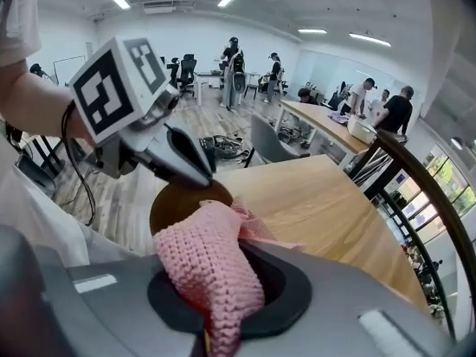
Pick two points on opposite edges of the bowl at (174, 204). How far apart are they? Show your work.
Actual span ≈ 10.7 cm
Opposite edges: (150, 210), (221, 183)
Span in pixels = sqrt((221 - 150)^2 + (210 - 183)^2) = 76 px
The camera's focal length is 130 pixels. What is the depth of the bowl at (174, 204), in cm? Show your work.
Depth = focal length * actual span / span in pixels = 130 * 10.7 / 76 = 18.3 cm
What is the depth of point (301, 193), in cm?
42.2
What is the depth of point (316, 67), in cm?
374.6
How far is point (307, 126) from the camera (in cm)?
241.0
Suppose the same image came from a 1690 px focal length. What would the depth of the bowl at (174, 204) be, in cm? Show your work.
Depth = focal length * actual span / span in pixels = 1690 * 10.7 / 76 = 237.9 cm
